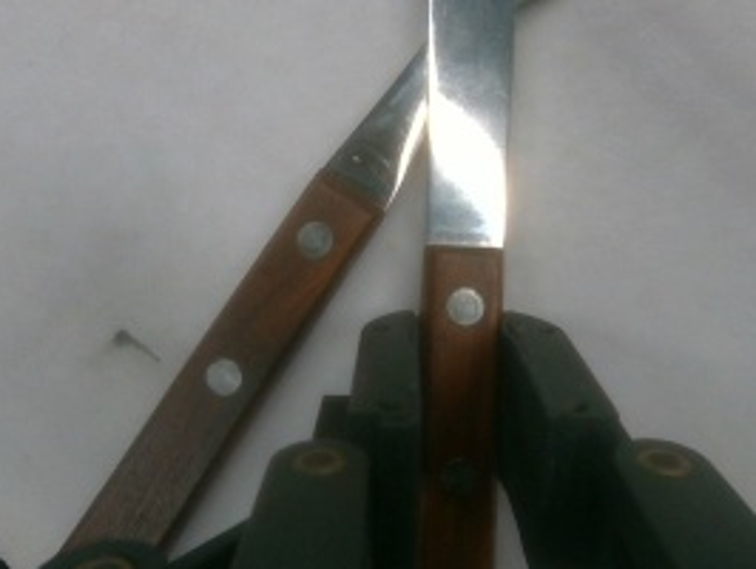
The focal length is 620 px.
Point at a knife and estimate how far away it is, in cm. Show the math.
Pixel: (456, 331)
Endpoints: (421, 316), (498, 320)
Size in pixels = sqrt((498 - 421)^2 + (320 - 316)^2) = 77 px
Physical size: about 1.1 cm
Depth = focal length * physical size / size in pixels = 620 * 1.1 / 77 = 8.9 cm
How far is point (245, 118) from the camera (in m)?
0.109
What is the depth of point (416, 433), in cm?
6.7
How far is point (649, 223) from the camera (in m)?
0.109
